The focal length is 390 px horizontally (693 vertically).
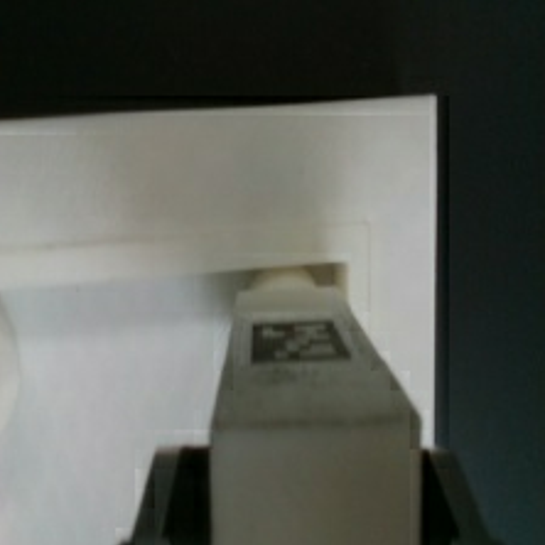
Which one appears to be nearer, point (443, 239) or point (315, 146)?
point (315, 146)

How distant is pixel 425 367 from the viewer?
0.12 metres

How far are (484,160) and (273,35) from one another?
83 millimetres

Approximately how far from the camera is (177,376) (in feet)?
0.49

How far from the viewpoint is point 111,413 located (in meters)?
0.15

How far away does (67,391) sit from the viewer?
0.483 ft

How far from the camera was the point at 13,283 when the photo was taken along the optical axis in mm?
115

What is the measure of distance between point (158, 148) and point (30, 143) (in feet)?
0.12

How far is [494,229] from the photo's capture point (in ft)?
0.48

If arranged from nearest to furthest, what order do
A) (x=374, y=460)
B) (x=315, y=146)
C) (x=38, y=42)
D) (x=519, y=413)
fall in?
(x=374, y=460) < (x=315, y=146) < (x=38, y=42) < (x=519, y=413)

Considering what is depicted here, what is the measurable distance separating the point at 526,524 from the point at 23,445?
0.20m

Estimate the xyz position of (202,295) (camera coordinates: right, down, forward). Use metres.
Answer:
(-0.026, 0.005, 0.145)

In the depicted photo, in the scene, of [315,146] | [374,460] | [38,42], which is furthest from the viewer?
[38,42]

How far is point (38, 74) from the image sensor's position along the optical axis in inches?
5.36

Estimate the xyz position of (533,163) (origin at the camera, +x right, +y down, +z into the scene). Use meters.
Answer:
(0.098, -0.023, 0.145)

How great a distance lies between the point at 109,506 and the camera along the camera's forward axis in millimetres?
153

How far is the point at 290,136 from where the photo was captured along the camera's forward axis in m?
0.11

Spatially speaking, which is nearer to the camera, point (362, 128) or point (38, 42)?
point (362, 128)

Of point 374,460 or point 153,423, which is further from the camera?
point 153,423

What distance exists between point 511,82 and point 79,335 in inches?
6.61

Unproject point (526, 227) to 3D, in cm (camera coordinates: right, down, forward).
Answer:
(9.7, -1.0, 14.8)

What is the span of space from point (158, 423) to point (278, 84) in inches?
3.35

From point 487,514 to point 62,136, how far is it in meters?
0.17
